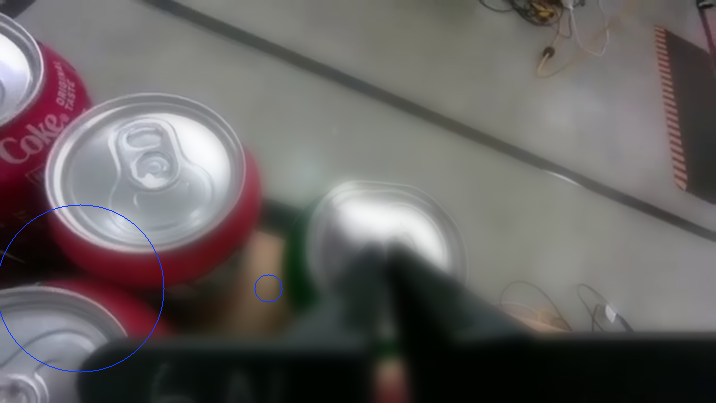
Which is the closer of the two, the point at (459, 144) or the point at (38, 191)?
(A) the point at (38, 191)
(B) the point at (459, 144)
(A) the point at (38, 191)
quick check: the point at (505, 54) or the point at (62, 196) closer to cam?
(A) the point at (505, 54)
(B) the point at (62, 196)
(B) the point at (62, 196)
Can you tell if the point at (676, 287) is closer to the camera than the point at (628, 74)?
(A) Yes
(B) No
(A) Yes
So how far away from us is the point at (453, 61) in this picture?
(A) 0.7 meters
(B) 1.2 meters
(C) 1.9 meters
(C) 1.9 meters
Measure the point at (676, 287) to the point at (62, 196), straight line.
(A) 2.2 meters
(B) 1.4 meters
(A) 2.2 meters
